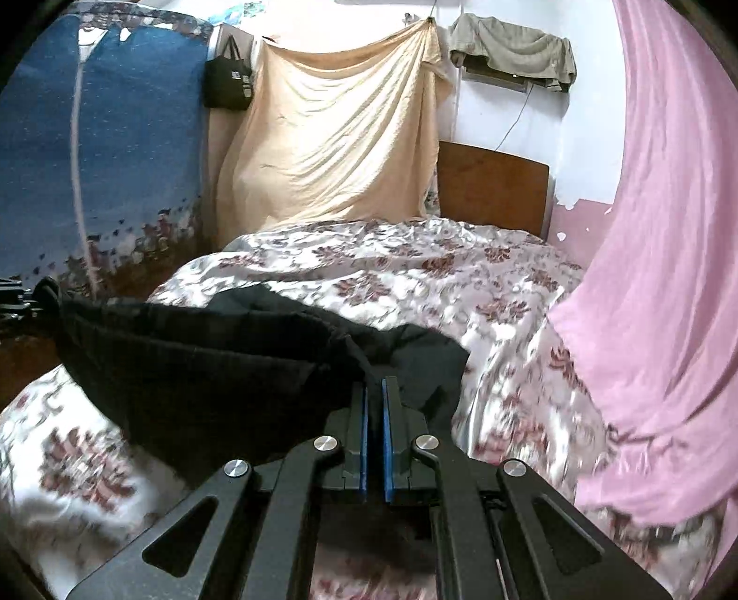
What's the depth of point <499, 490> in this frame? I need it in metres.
It's 0.06 m away.
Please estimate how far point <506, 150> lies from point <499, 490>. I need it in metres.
About 1.90 m apart.
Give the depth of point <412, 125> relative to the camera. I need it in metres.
1.43 m or so.
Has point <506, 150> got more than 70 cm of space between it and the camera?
Yes
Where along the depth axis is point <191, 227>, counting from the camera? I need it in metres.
1.19 m or so.
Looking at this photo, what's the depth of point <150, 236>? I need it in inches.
It's roughly 37 in from the lens.
